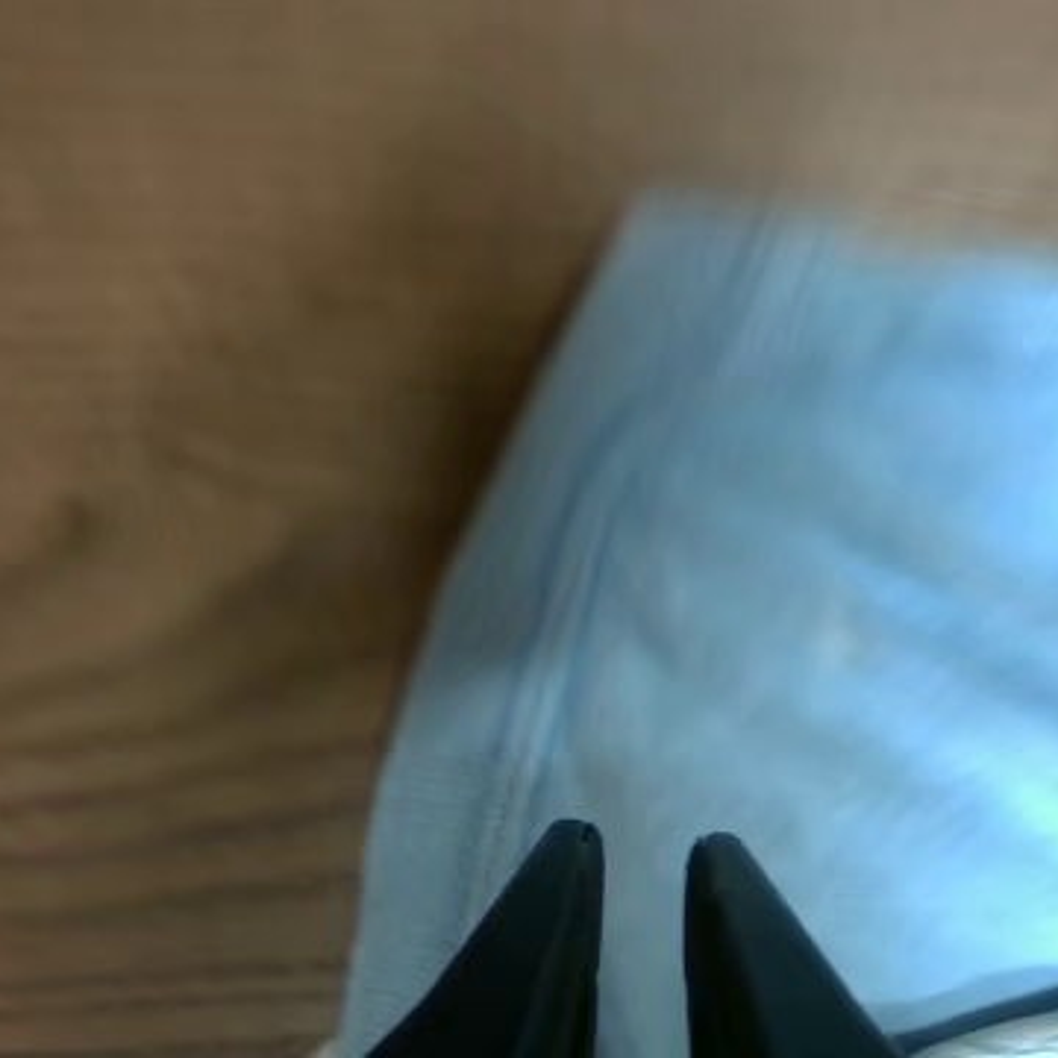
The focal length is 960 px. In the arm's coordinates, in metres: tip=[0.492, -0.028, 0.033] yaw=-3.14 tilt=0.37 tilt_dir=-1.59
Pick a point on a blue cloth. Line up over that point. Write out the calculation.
Blue cloth: at (1021, 571)
Where the gripper would land: (640, 755)
Offset right in the image ≈ 0.051 m
Offset up in the image ≈ 0.026 m
Image right, in the arm's axes = (cos(yaw), sin(yaw)) = (cos(-3.14), sin(-3.14)) = (-1.000, -0.002)
Image up, in the arm's axes = (-sin(yaw), cos(yaw)) = (0.002, -1.000)
Move = offset right × image right + offset up × image up = 0.051 × (-1.000, -0.002) + 0.026 × (0.002, -1.000) = (-0.051, -0.026) m
Goal = tip + move = (0.492, -0.028) + (-0.051, -0.026) = (0.441, -0.054) m
Length of the move = √((-0.051)² + (-0.026)²) = 0.057 m
Lined up already (within 0.02 m)? 0.057 ≥ 0.02, so no
